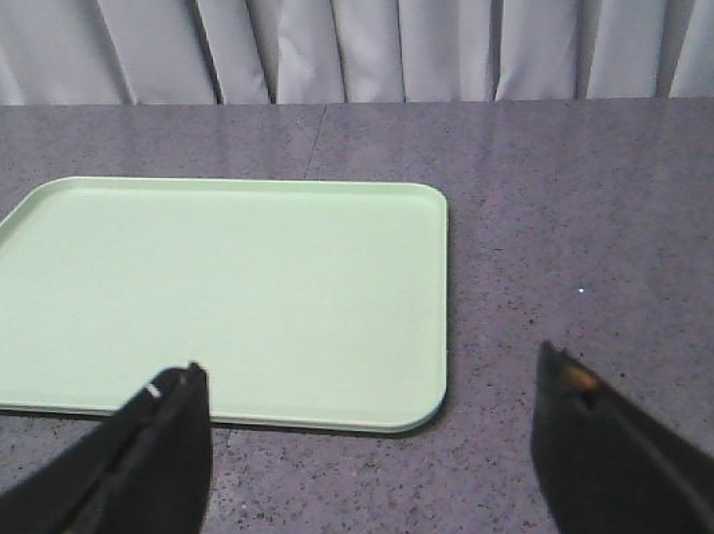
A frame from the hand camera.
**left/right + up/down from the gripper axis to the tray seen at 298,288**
Left: 4.8 cm and down: 14.1 cm

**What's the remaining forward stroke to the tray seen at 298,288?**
Approx. 34.3 cm

